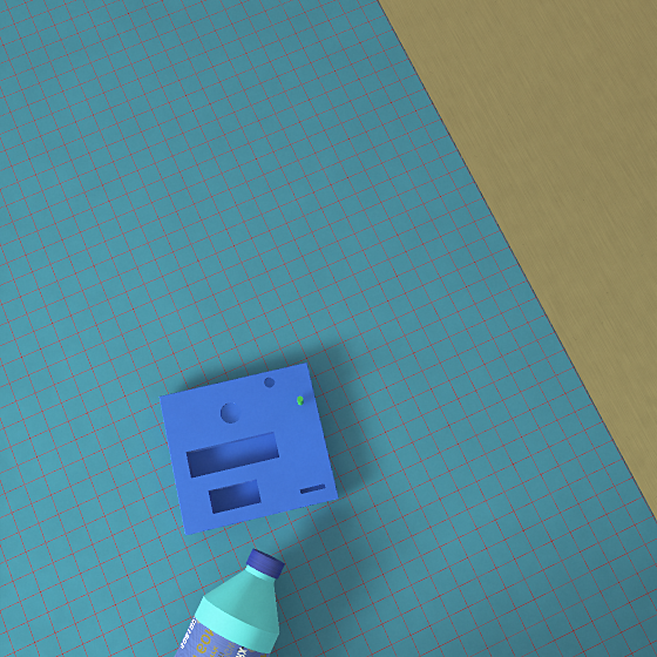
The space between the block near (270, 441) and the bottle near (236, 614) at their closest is 26 mm.
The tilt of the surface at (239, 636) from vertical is 77°.
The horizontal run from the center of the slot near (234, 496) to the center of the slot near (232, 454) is 36 mm.
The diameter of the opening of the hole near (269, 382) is 10 mm.
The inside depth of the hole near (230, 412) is 4 mm.
